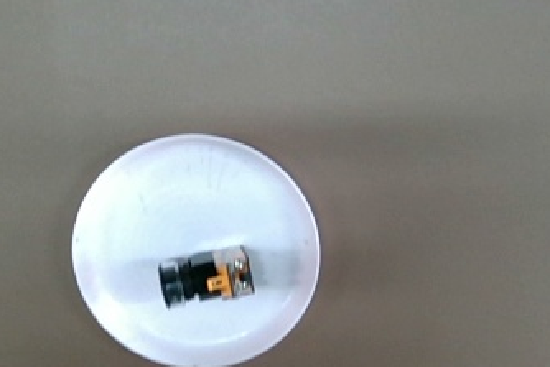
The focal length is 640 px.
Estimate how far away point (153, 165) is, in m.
0.471
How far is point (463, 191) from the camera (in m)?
0.482
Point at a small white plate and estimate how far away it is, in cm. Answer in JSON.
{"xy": [183, 193], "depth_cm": 47.9}
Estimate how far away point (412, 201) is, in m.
0.485
